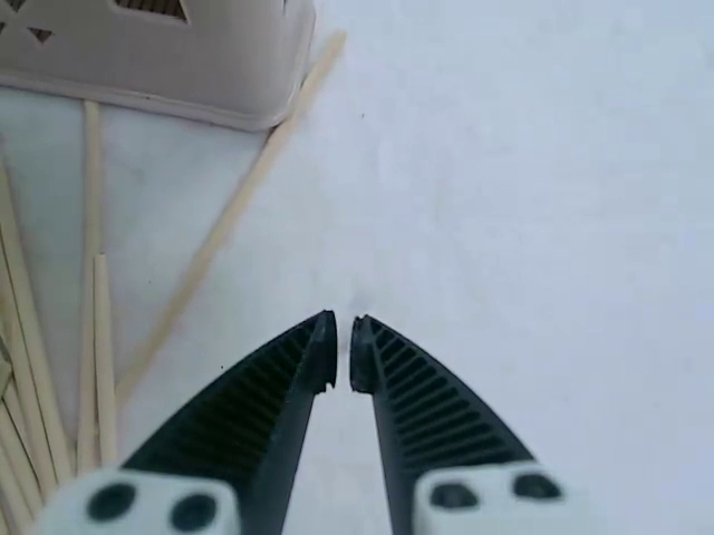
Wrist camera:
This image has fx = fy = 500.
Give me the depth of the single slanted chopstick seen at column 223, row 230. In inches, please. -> 8.2
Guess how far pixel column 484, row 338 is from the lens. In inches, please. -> 8.2
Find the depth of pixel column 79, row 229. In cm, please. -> 20.4
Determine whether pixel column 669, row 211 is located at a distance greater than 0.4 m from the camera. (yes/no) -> no
